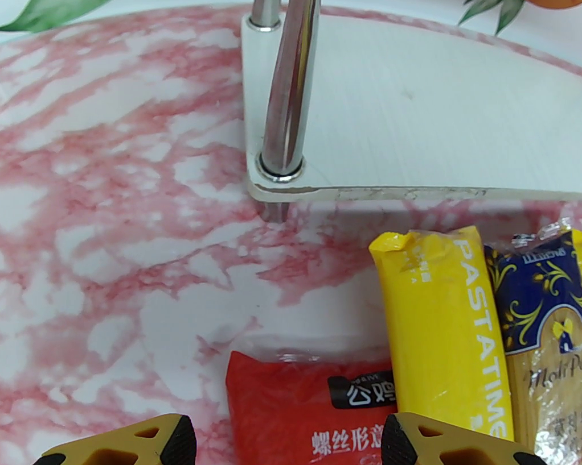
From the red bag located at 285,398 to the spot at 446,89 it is 273 millimetres.
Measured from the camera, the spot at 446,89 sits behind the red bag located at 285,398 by 94 millimetres.
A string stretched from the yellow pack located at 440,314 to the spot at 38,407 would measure 277 millimetres.
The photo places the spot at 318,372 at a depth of 217 millimetres.
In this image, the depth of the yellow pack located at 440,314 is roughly 198 millimetres.
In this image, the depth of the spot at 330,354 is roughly 255 millimetres.
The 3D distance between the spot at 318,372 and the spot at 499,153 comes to 218 millimetres.
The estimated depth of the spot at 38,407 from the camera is 207 millimetres.
